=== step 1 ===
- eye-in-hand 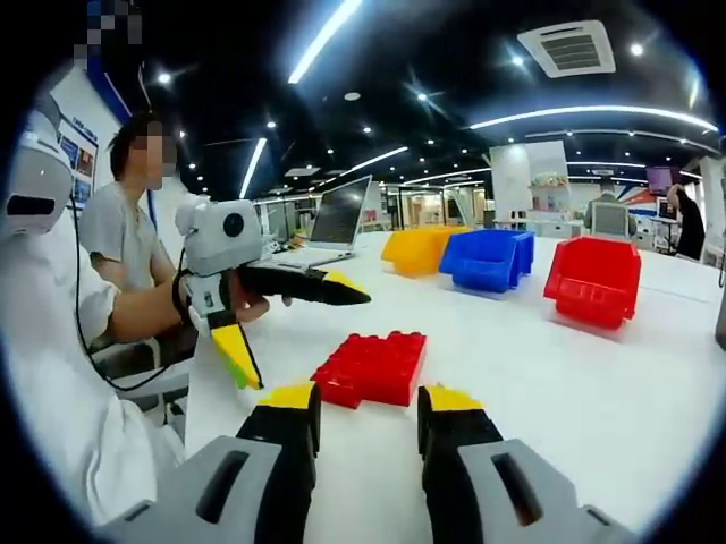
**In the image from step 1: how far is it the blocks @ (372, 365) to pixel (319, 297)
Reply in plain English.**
Roughly 9.1 centimeters.

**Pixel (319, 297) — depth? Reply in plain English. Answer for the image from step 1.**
It's roughly 21.7 centimeters from the lens.

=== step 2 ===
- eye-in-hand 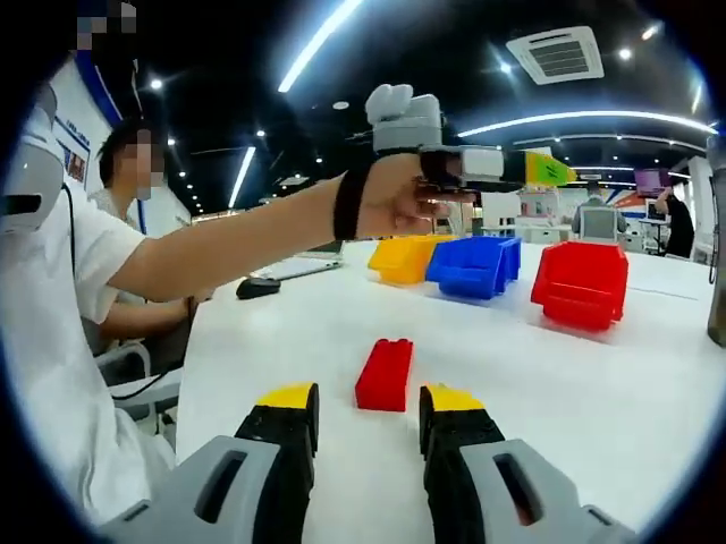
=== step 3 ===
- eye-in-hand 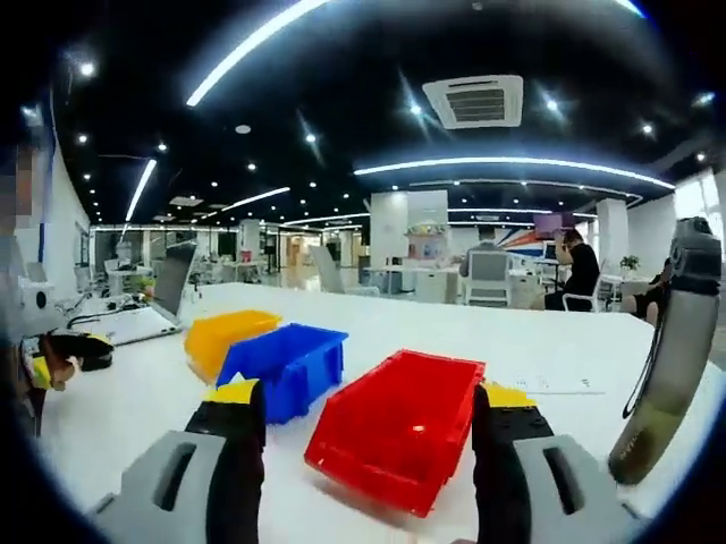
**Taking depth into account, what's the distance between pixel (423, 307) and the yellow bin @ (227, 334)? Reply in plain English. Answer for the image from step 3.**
About 71.3 centimeters.

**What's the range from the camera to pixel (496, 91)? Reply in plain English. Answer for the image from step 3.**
I'd estimate 140.0 centimeters.

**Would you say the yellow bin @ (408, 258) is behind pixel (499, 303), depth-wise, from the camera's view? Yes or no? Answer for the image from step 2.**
yes

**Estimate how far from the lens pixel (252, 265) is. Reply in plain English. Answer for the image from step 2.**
It's roughly 21.4 centimeters from the lens.

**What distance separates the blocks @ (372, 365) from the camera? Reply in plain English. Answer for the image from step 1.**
The depth is 15.0 centimeters.

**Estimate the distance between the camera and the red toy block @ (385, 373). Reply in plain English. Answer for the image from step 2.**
Around 14.6 centimeters.

